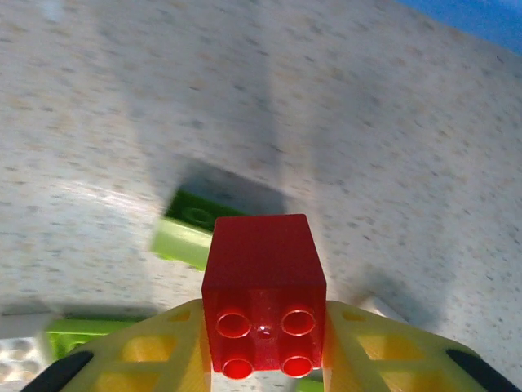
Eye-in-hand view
**Question:** What's the camera depth reading for the small red brick at <263, 278>, in mm? Answer in JSON.
**Answer:** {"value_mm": 82}

**Question:** Ignore everything else; how wide is the small red brick at <263, 278>, in mm? Answer in JSON.
**Answer:** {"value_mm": 31}

**Question:** Actual length of the small red brick at <263, 278>, please. In mm, please. Answer in JSON.
**Answer:** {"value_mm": 47}

